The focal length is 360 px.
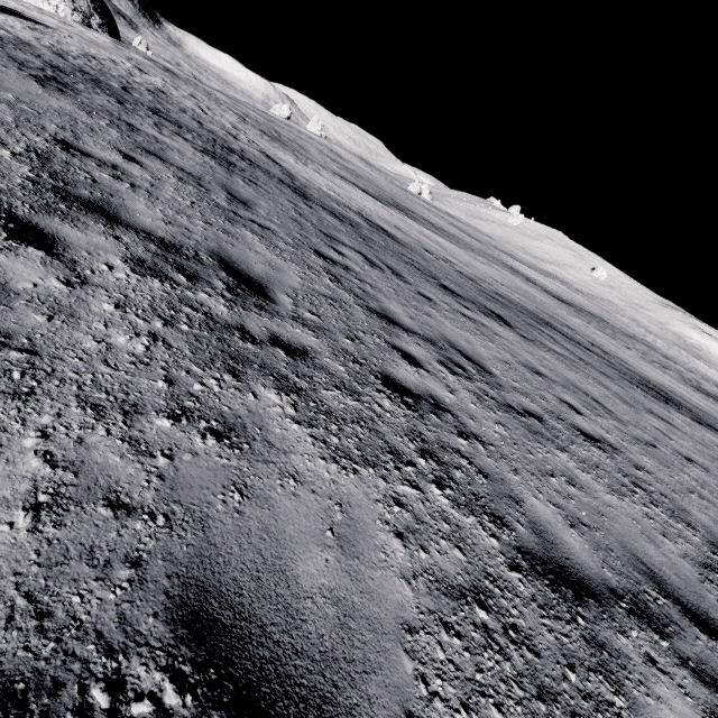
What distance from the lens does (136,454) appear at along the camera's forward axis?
1894mm

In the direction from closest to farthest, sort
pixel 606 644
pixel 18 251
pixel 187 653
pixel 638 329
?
pixel 187 653
pixel 606 644
pixel 18 251
pixel 638 329

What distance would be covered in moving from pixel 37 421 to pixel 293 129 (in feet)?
224

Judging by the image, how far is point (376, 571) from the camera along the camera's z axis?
204 cm

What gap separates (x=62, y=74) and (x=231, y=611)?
13.8m

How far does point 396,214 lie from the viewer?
81.4 ft

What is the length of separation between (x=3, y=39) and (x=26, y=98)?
265 inches

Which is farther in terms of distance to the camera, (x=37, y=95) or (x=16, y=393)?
(x=37, y=95)

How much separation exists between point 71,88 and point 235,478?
38.0ft

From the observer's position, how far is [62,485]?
161 centimetres

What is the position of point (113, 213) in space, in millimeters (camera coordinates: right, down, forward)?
(-2809, -1665, 4113)

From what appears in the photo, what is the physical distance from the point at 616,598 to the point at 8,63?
43.7ft

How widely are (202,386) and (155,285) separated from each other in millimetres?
1390

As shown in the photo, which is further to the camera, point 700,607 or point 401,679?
point 700,607

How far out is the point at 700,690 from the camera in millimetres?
2580

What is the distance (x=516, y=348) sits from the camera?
8961mm

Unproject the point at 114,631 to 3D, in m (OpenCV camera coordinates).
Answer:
(-0.89, 0.99, 1.31)

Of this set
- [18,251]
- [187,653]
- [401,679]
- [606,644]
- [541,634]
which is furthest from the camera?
[18,251]

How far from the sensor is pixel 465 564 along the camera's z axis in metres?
2.43

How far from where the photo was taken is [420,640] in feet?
6.07

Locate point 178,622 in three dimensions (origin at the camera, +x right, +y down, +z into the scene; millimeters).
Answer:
(-712, 1041, 1420)

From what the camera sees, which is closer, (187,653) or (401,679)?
(187,653)

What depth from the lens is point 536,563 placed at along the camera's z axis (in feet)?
9.23
